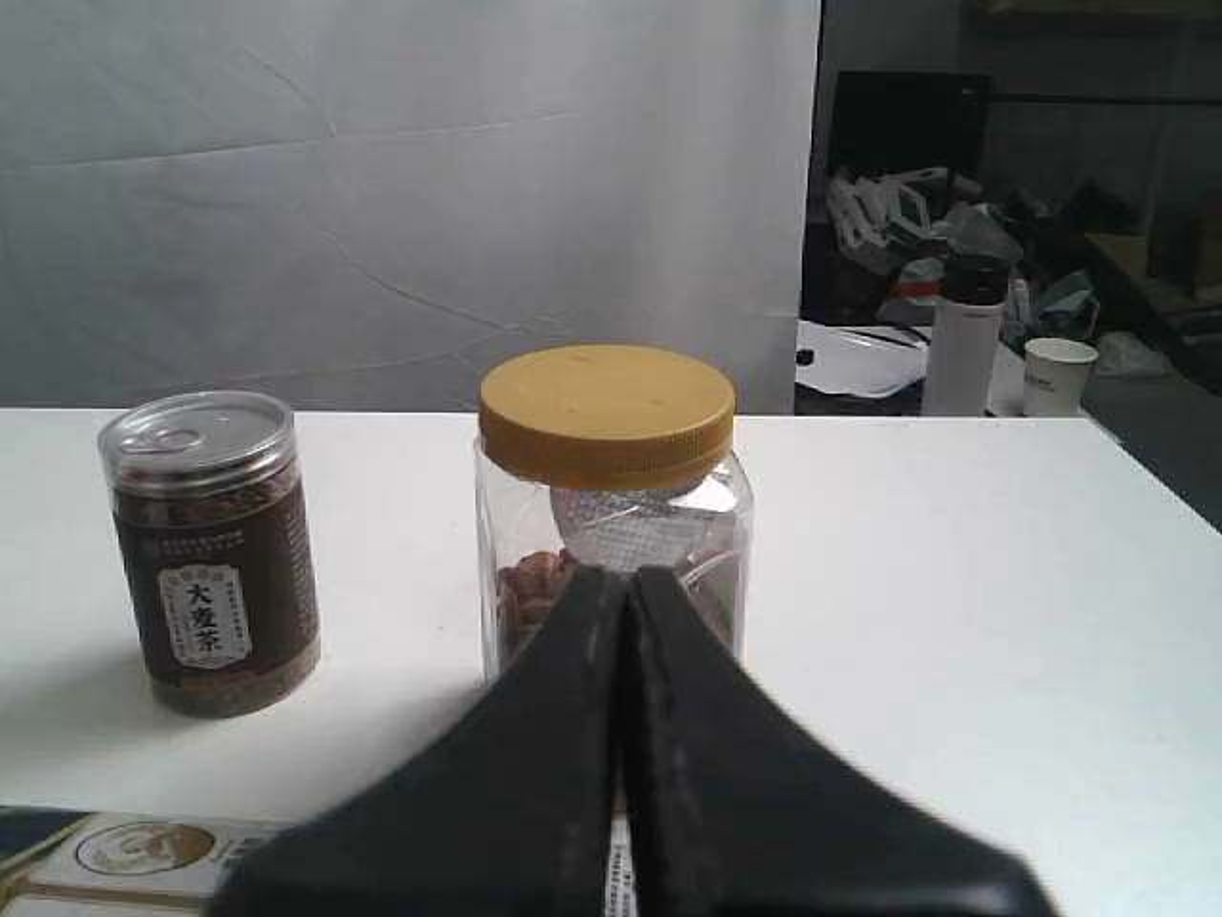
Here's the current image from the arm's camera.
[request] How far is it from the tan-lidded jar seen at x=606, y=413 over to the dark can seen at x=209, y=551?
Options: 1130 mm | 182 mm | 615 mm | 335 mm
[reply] 182 mm
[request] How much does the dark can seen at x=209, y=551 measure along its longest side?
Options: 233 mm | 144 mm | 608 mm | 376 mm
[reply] 144 mm
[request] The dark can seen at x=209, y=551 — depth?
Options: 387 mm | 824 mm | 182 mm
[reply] 387 mm
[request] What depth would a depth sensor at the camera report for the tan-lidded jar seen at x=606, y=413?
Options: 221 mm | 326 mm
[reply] 326 mm
